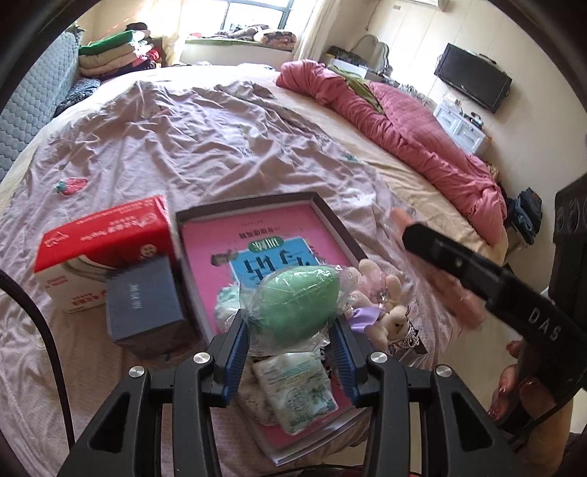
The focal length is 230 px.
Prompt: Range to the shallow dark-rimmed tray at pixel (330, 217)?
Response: 34.3 centimeters

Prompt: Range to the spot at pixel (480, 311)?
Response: 9.3 centimeters

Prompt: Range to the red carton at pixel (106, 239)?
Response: 16.2 centimeters

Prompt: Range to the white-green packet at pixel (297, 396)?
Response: 15.9 centimeters

